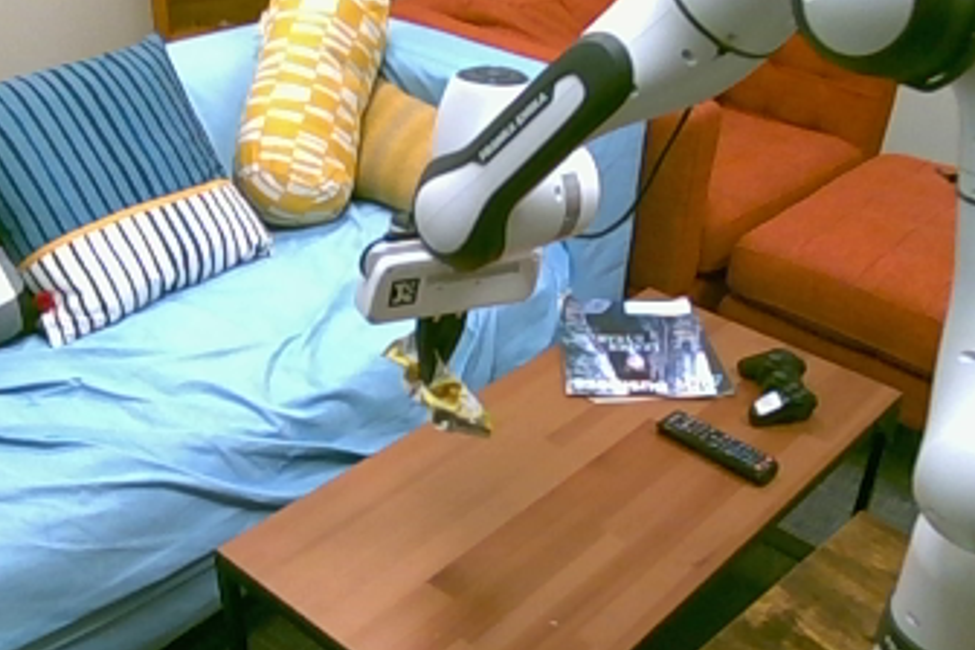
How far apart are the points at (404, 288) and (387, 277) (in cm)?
2.8
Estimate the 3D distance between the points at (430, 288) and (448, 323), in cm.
6.3
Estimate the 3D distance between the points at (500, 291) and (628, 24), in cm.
39.9
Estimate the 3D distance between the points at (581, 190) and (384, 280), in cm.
21.4
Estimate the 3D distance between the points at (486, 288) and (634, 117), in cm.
34.8
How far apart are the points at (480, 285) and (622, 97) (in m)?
0.361
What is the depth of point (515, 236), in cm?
96.0
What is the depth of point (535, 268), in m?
1.187
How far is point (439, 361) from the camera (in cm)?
122.2
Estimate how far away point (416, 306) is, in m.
1.145
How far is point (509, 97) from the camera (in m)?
1.008
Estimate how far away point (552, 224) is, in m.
0.990
